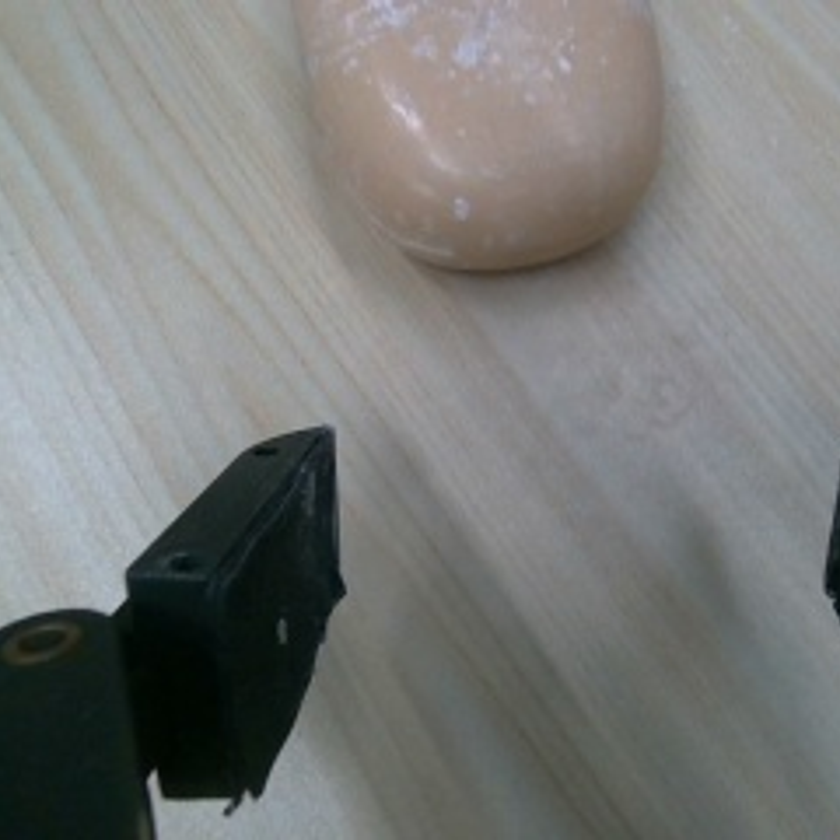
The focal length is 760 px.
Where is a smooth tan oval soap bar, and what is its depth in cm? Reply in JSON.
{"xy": [488, 99], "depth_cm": 11.1}
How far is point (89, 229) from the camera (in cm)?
13.2
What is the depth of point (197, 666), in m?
0.064
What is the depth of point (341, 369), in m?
0.129
